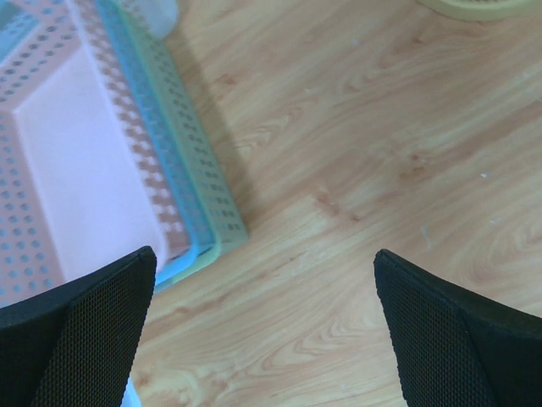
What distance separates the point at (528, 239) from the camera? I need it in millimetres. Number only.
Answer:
299
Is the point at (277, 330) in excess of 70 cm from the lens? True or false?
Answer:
false
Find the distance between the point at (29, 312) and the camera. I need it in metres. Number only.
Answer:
0.078
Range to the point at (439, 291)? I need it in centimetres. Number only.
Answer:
9.6
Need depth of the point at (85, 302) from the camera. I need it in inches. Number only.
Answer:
3.5
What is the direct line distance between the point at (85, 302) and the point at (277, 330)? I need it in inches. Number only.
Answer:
12.3
